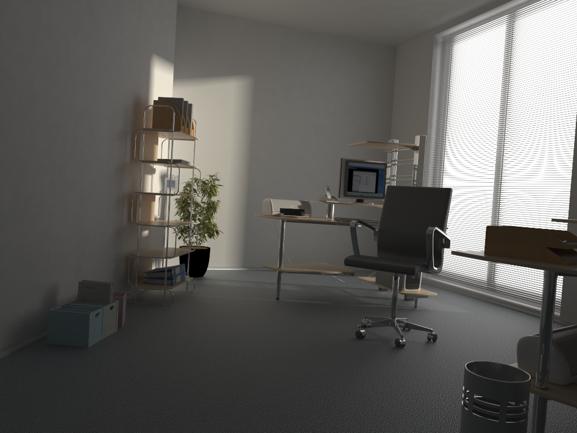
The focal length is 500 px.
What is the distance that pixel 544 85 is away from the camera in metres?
4.64

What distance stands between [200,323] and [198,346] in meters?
0.51

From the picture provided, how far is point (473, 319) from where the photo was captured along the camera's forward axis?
4096mm

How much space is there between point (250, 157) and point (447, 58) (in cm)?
257

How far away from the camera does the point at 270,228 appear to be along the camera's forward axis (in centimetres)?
618

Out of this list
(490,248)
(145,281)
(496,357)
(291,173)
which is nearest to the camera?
(490,248)

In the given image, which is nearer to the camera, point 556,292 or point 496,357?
point 496,357

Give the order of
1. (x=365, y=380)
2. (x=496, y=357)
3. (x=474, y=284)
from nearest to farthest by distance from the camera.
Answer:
(x=365, y=380), (x=496, y=357), (x=474, y=284)

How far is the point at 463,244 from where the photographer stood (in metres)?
5.57

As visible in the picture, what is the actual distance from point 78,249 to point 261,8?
3564mm

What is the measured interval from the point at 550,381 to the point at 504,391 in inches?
15.2

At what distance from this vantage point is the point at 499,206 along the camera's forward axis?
4.93 m

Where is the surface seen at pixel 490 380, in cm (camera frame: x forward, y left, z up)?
(161, -65, -53)

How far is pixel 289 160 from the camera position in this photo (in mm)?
6220

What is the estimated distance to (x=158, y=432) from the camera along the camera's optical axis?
6.16ft

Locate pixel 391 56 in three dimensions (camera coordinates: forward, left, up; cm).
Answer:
(664, -137, 212)

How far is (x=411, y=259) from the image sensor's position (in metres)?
3.57

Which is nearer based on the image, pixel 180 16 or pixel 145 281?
pixel 145 281

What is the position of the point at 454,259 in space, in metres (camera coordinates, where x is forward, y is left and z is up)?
(5.51, -1.83, -0.47)

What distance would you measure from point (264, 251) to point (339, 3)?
2.95 meters

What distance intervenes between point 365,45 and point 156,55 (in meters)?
3.09

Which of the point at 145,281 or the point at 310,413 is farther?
the point at 145,281

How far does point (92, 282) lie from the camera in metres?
3.12
